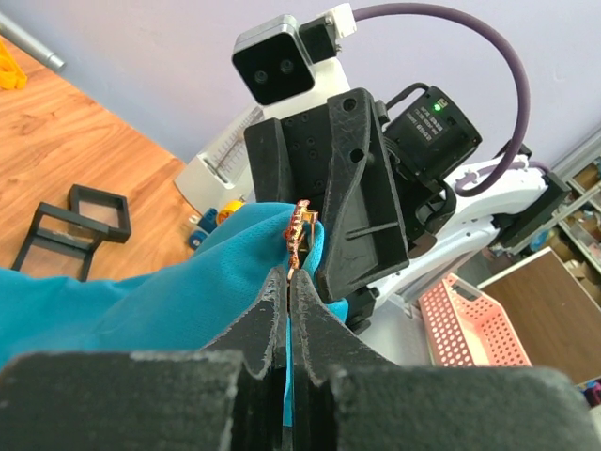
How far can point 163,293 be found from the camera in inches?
8.02

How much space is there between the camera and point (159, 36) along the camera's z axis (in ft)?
2.263

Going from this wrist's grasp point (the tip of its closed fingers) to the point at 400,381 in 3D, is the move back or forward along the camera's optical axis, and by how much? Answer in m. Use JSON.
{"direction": "back", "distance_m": 0.115}

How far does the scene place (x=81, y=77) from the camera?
0.738 meters

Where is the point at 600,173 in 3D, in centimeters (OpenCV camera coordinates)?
(322.7, -56.1, 438.5)

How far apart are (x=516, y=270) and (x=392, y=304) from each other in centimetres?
330.2

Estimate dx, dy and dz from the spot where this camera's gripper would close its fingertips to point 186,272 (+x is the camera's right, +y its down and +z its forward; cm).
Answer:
(-5.2, 0.4, 4.8)

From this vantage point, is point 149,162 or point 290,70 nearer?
point 290,70

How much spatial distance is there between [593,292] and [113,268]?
4.716 m

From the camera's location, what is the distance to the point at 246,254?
18.1 centimetres

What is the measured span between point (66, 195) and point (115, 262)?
0.114 metres

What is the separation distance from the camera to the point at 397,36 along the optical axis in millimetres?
649

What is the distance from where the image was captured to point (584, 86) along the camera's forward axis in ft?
2.148

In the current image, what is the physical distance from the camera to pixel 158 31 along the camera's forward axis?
685 millimetres

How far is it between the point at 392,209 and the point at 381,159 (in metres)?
0.028

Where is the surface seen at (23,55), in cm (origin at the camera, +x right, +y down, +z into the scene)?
(-45.3, -27.7, 65.2)

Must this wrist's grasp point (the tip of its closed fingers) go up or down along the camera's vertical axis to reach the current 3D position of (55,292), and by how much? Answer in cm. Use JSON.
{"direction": "down", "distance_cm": 4.6}

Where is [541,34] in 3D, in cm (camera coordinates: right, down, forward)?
(36.9, -29.3, 62.5)

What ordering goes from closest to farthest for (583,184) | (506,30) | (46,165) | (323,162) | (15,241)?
(323,162)
(15,241)
(46,165)
(506,30)
(583,184)

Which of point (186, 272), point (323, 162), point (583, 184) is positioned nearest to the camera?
point (186, 272)

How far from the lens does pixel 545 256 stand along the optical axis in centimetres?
350.2

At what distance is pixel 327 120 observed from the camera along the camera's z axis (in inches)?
9.31

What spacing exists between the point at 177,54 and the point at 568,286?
3.557m

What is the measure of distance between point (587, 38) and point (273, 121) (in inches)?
24.88

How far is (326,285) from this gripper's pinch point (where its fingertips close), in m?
0.021

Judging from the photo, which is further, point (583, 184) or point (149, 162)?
point (583, 184)

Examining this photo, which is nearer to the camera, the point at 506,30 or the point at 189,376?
the point at 189,376
